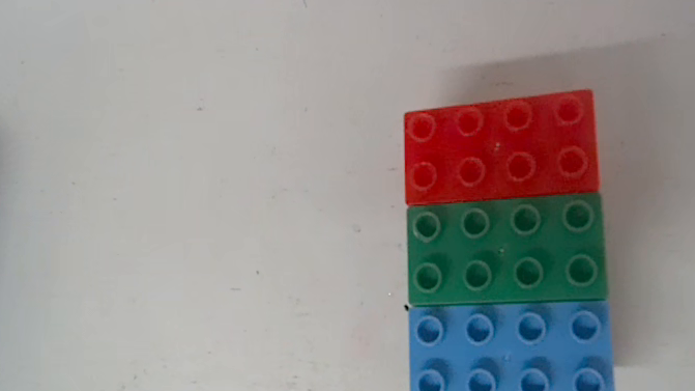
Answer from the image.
Question: what is distance of the green brick @ [504, 249] to the camera
Answer: ~22.6 centimeters.

Question: What is the longest measurement of the green brick @ [504, 249]?
Answer: ~6.2 centimeters.

